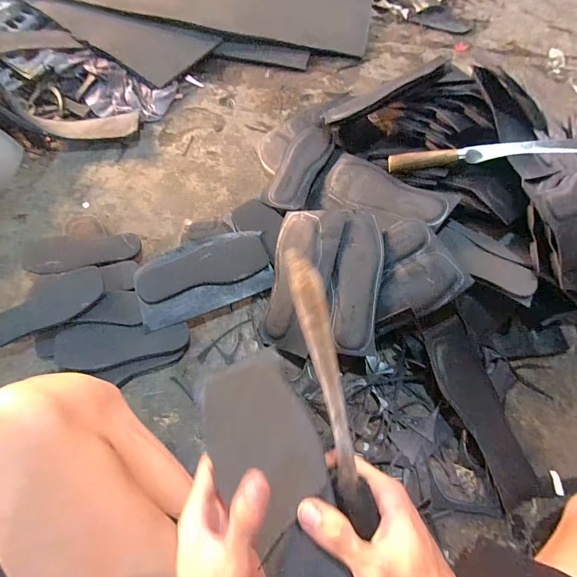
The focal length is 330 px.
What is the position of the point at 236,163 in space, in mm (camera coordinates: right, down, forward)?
(-132, -320, 855)

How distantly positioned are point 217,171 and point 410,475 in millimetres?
769

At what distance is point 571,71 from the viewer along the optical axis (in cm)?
98.0

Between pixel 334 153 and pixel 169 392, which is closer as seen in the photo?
pixel 169 392

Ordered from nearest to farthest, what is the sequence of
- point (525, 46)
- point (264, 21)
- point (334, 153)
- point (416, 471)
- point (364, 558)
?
point (364, 558), point (416, 471), point (334, 153), point (525, 46), point (264, 21)

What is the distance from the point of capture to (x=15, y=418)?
0.270m

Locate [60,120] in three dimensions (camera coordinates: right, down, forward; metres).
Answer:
(-0.587, -0.432, 0.856)

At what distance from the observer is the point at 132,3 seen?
3.646 feet

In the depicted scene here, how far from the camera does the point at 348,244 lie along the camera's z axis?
24.96 inches

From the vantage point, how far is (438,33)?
3.506 feet

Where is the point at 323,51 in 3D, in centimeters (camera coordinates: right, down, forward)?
(10.9, -74.6, 104.9)

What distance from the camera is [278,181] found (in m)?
0.728

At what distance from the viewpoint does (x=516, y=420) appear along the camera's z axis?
59.9 cm

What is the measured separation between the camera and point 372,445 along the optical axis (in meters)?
0.562

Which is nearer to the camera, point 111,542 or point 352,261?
point 111,542

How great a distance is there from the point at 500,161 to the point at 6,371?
100.5cm

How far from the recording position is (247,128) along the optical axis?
909 millimetres

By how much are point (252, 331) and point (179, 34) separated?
3.535 feet

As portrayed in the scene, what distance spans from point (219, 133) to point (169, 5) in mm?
641

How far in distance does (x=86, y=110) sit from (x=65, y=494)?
99.5cm

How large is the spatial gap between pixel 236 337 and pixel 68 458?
1.292ft

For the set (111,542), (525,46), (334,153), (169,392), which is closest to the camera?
(111,542)

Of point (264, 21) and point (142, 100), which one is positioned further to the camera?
point (264, 21)
